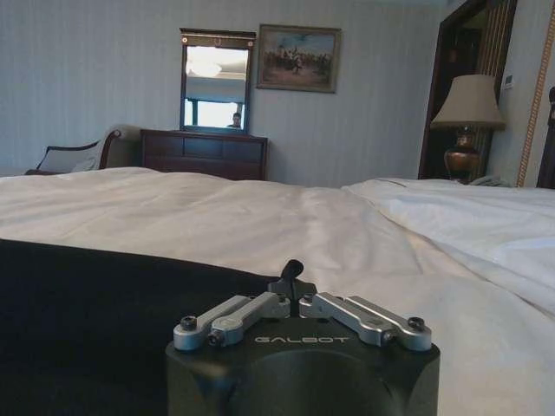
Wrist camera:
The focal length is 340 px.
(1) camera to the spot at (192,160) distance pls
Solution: 310.6 centimeters
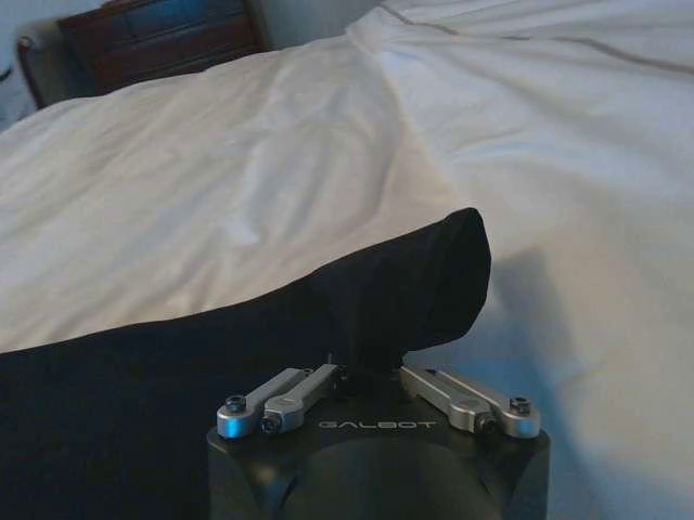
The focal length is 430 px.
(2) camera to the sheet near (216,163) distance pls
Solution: 62.4 centimeters
